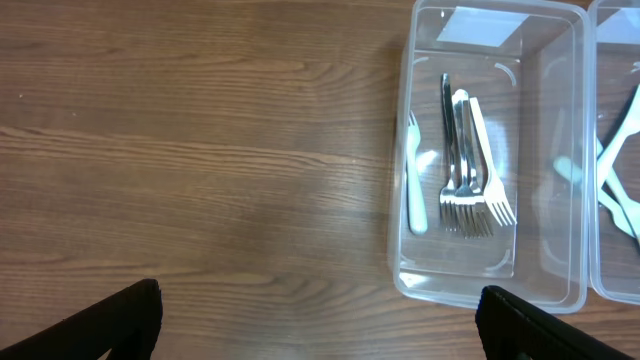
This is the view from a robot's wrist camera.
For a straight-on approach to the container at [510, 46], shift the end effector 23.9 cm right and 4.6 cm up.
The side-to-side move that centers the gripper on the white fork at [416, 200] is 11.8 cm right.
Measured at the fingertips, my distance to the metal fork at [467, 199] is 36.2 cm.
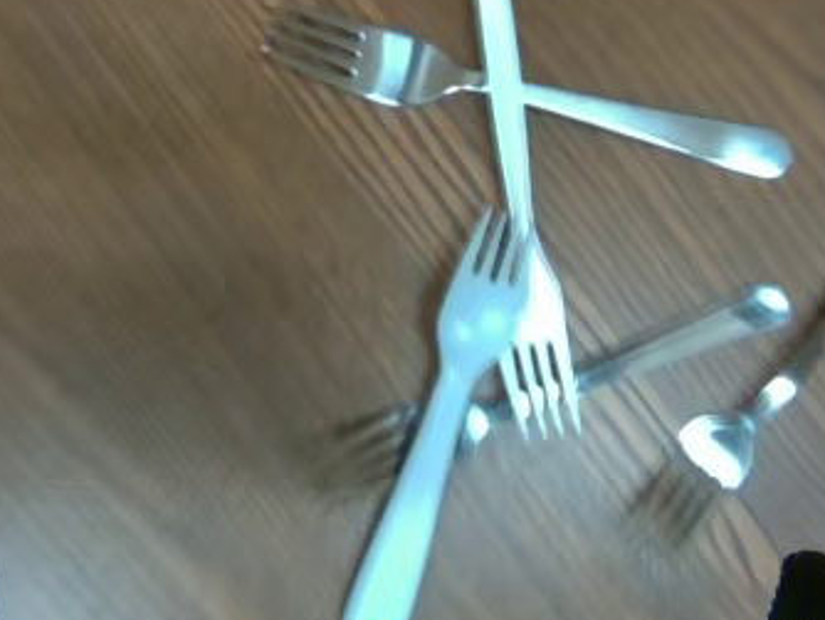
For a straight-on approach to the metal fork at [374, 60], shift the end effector 0.4 cm left and 2.1 cm up.
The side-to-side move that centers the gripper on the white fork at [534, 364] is 5.3 cm right.
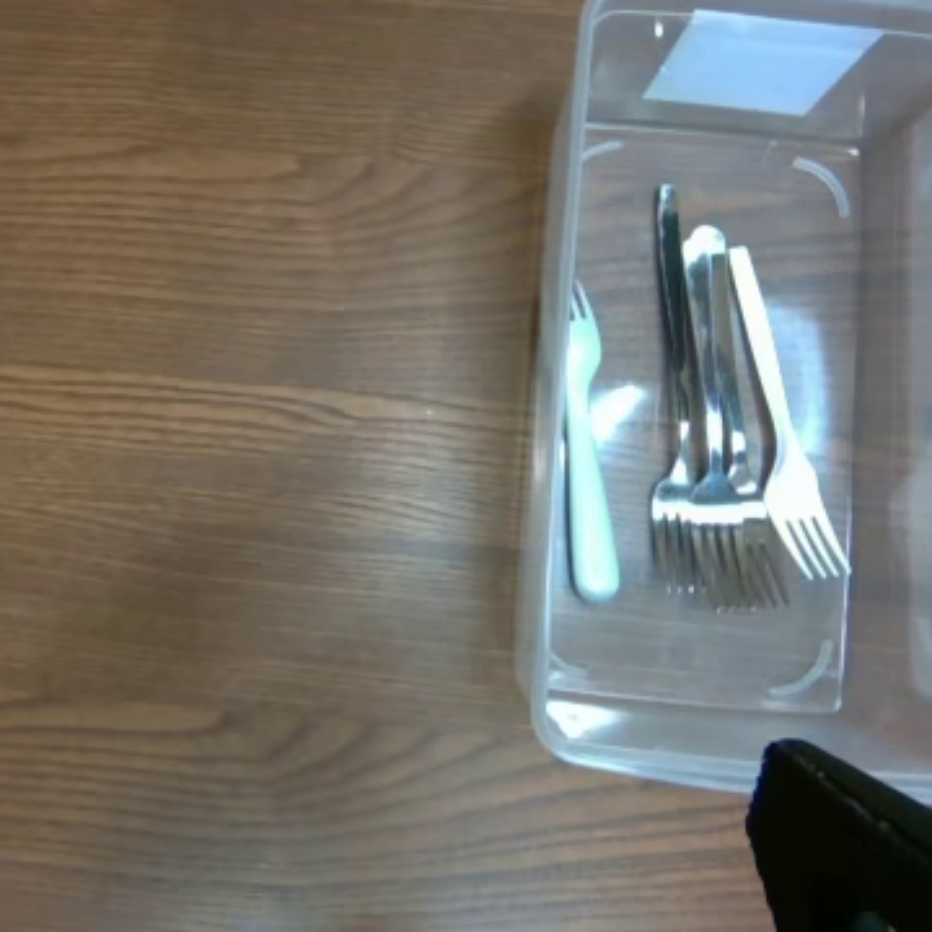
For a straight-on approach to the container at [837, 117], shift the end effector 24.1 cm right and 4.7 cm up.
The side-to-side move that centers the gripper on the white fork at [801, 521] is 22.0 cm right.
